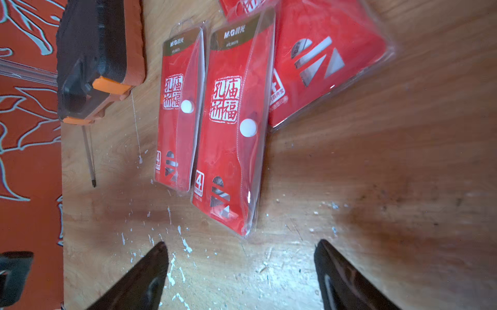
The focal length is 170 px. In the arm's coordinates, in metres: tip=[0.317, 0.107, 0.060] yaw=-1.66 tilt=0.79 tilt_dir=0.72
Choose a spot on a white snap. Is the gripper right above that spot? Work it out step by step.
White snap: pixel (247, 125)
Going straight down, the gripper lands at: (280, 225)
Offset right in the picture ≈ -0.020 m
Offset up in the picture ≈ 0.071 m
Picture right, in the arm's axes = (cos(yaw), sin(yaw)) = (cos(-1.66), sin(-1.66)) = (-0.089, -0.996)
Picture up, in the arm's axes = (-sin(yaw), cos(yaw)) = (0.996, -0.089)
Move = offset right × picture right + offset up × picture up = -0.020 × (-0.089, -0.996) + 0.071 × (0.996, -0.089) = (0.072, 0.014) m
Goal = tip + move = (0.317, 0.107) + (0.072, 0.014) = (0.389, 0.121) m
Distance to move = √(0.072² + 0.014²) = 0.073 m
Lined up (within 0.02 m)? 0.073 ≥ 0.02, so no
